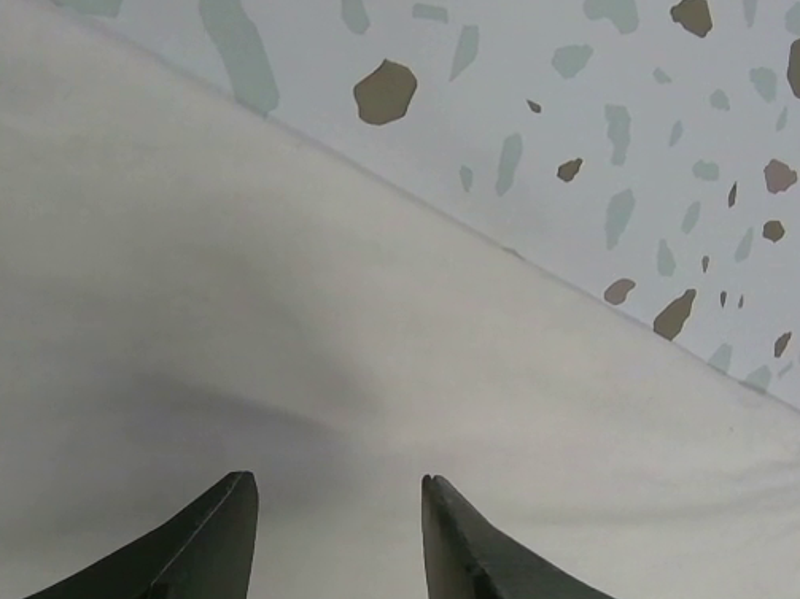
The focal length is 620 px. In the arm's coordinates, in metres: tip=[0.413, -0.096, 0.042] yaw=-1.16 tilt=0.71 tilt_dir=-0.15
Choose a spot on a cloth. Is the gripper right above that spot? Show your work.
Cloth: at (129, 297)
Going straight down, the gripper lands at: (294, 443)
Offset right in the picture ≈ -0.041 m
Offset up in the picture ≈ 0.043 m
Picture right, in the arm's axes = (cos(yaw), sin(yaw)) = (cos(-1.16), sin(-1.16)) = (0.399, -0.917)
Picture up, in the arm's axes = (-sin(yaw), cos(yaw)) = (0.917, 0.399)
Move = offset right × picture right + offset up × picture up = -0.041 × (0.399, -0.917) + 0.043 × (0.917, 0.399) = (0.023, 0.055) m
New position = tip + move = (0.413, -0.096) + (0.023, 0.055) = (0.436, -0.041) m
Distance to move = √(0.023² + 0.055²) = 0.060 m
Lined up (within 0.02 m)? 0.060 ≥ 0.02, so no
